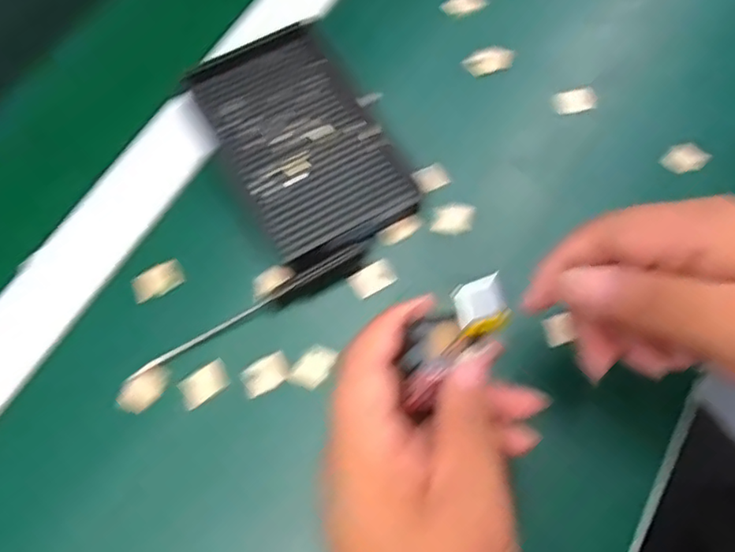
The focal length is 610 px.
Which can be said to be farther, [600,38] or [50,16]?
[50,16]

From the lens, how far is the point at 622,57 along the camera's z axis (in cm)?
43.8

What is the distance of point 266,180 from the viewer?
338 mm

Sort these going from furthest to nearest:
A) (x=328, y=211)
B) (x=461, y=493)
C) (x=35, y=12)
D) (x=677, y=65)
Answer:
(x=35, y=12)
(x=677, y=65)
(x=328, y=211)
(x=461, y=493)

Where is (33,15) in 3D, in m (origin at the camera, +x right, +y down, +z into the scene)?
(-0.444, -0.346, 0.811)

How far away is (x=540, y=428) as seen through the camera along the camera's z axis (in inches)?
12.78

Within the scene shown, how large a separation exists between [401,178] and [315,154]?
5.1 cm

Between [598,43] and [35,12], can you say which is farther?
[35,12]

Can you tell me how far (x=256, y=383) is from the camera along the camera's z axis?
31.0 centimetres

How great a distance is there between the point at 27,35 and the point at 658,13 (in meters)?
0.781

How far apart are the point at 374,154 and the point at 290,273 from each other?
8.2 cm

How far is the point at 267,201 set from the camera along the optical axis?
1.099 feet

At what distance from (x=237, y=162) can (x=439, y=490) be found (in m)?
0.211

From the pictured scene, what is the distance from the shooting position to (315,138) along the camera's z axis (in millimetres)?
350

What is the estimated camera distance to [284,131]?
352 millimetres

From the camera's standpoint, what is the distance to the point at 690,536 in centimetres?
42.1

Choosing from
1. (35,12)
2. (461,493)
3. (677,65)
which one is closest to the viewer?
(461,493)

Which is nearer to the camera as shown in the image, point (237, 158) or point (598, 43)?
point (237, 158)

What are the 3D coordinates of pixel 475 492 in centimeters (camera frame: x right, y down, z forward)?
(4.0, 8.0, 22.6)

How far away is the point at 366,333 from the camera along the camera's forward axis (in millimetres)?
245

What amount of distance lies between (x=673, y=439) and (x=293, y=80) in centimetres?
28.5

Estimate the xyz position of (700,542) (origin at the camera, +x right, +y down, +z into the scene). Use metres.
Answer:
(0.228, 0.182, 0.417)

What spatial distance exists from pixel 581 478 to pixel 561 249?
0.138 m
